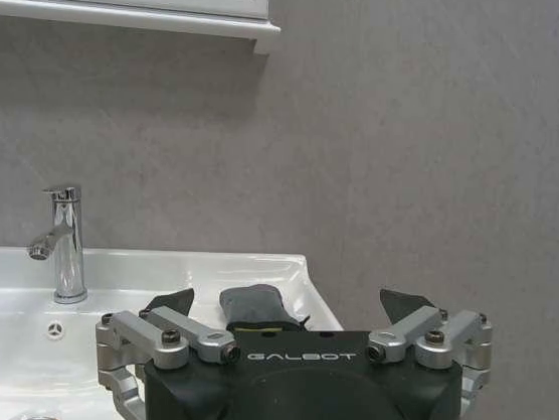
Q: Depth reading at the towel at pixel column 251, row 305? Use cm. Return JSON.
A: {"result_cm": 55.1}
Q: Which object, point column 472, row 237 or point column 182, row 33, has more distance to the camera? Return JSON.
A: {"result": "point column 472, row 237"}
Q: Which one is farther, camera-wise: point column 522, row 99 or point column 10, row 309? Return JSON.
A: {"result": "point column 522, row 99"}
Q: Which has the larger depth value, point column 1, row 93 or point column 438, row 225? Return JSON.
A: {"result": "point column 438, row 225"}
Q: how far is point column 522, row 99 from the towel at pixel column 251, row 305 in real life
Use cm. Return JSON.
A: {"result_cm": 66.8}
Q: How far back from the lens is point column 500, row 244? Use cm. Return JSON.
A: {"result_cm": 81.9}
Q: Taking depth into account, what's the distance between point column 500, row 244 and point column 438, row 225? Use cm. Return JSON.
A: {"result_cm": 14.5}
